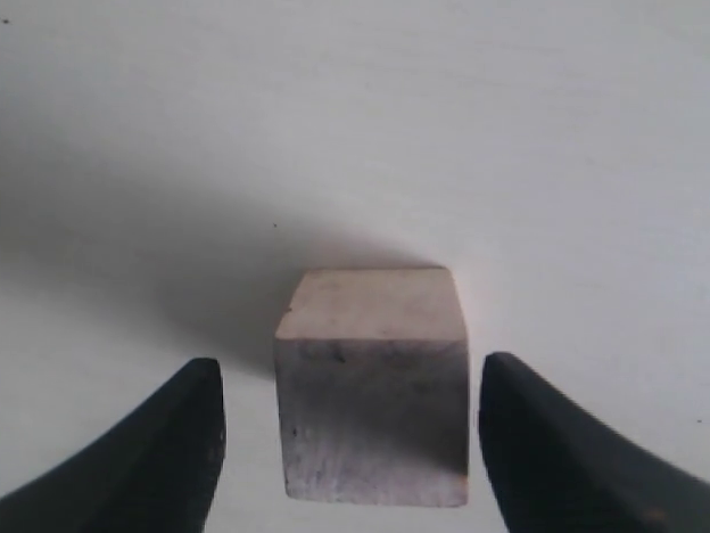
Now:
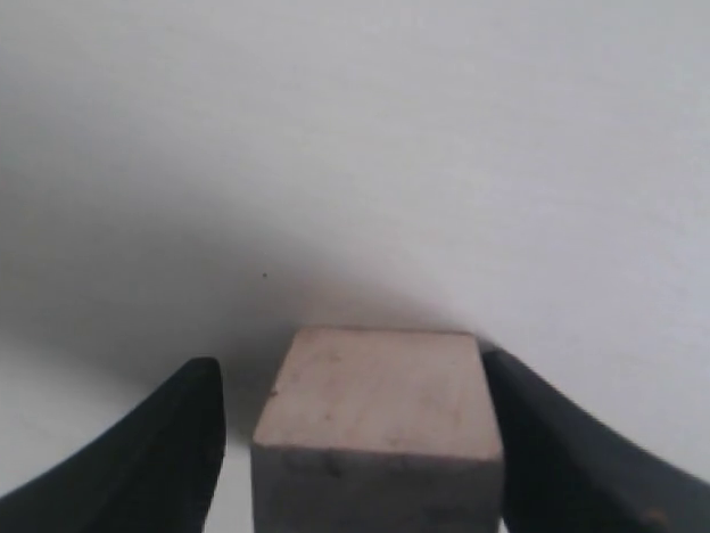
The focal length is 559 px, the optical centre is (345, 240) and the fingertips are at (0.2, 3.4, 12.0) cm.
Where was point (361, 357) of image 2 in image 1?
[358, 285]
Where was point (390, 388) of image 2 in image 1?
[382, 303]
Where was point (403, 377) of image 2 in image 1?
[391, 296]
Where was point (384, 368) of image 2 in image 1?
[376, 292]
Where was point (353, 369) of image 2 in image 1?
[352, 292]
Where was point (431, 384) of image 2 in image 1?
[414, 298]
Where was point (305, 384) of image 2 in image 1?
[313, 303]
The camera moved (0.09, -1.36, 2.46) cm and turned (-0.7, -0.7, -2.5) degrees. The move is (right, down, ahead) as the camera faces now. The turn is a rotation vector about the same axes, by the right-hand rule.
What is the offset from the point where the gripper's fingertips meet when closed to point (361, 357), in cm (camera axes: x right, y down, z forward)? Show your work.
Same point in image 1: (358, 285)
Lens distortion: small
Corrected for the turn = (358, 285) rotated by (0.7, 0.7, 2.5) degrees = (363, 279)
Parallax in y = 279 - 357 = -78 px
Pixels from centre = 279 - 240 = 39 px
Depth = (focal length * move down - pixels from centre * move ahead) / parallax = (559 * (-1.36) - 39 * 2.46) / (-78) = (-760.24 - 95.94) / (-78) = -856.18 / (-78) = 11.0 cm
Right of the camera = (x - centre x) * depth / focal length = (361 - 345) * 11.0 / 559 = 0.3 cm
Down from the camera = (y - centre y) * depth / focal length = (357 - 240) * 11.0 / 559 = 2.3 cm
From the fingertips = (right, down, depth) - fingertips = (0.3, 2.3, 11.0) - (0.2, 3.4, 12.0) = (0.1, -1.1, -1.0) cm
Would closing now pinch that exact spot? maybe
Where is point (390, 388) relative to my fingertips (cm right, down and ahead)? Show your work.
Same point in image 1: (382, 303)
Lens distortion: small
Corrected for the turn = (382, 303) rotated by (0.7, 0.7, 2.5) degrees = (386, 298)
Parallax in y = 298 - 388 = -90 px
Pixels from centre = 298 - 240 = 58 px
Depth = (focal length * move down - pixels from centre * move ahead) / parallax = (559 * (-1.36) - 58 * 2.46) / (-90) = (-760.24 - 142.68) / (-90) = -902.92 / (-90) = 10.0 cm
Right of the camera = (x - centre x) * depth / focal length = (390 - 345) * 10.0 / 559 = 0.8 cm
Down from the camera = (y - centre y) * depth / focal length = (388 - 240) * 10.0 / 559 = 2.6 cm
From the fingertips = (right, down, depth) - fingertips = (0.8, 2.6, 10.0) - (0.2, 3.4, 12.0) = (0.6, -0.8, -2.0) cm
Would closing now pinch that exact spot? maybe
